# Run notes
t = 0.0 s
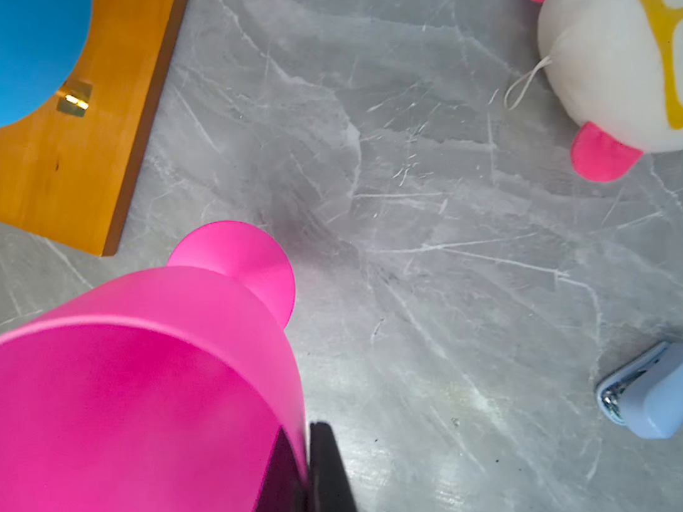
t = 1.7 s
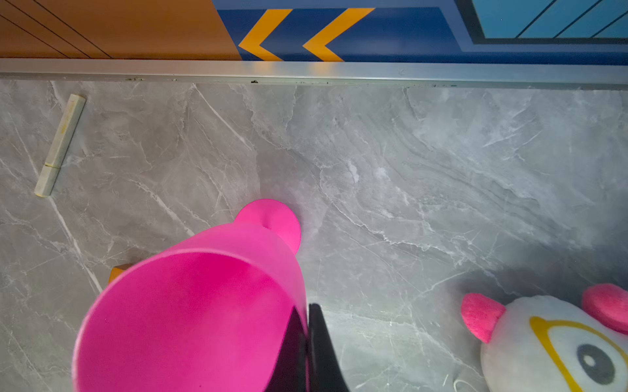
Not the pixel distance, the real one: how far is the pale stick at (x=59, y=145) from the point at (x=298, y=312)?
Roughly 39.0 cm
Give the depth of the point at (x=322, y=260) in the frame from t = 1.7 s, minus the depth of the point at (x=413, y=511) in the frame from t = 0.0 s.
-7.8 cm
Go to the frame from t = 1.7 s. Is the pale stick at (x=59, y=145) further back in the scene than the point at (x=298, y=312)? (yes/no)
Yes
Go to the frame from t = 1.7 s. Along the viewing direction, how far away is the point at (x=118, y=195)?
Roughly 27.8 cm
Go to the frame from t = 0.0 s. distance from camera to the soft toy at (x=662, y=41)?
Roughly 22.6 cm
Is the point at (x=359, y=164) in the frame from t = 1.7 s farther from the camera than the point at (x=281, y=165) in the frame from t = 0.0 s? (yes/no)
No
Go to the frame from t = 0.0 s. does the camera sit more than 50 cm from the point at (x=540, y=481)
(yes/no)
No
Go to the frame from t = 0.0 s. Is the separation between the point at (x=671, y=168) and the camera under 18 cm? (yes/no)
No
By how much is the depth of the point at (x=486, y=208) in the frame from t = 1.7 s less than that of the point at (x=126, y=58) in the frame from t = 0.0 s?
6.7 cm
